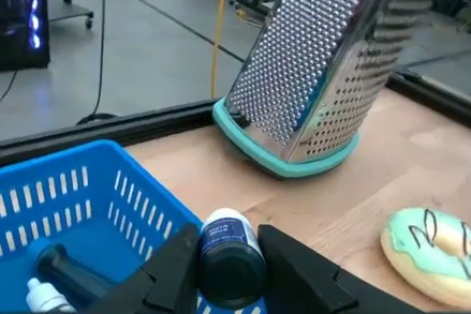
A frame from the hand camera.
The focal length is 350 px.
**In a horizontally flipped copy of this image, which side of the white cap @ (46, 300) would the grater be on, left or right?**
Left.

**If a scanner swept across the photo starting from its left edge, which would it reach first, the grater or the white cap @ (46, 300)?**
The white cap.

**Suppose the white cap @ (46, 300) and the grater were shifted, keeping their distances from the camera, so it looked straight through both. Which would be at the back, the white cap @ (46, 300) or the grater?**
The grater.

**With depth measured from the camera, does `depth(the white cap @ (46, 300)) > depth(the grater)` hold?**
No.

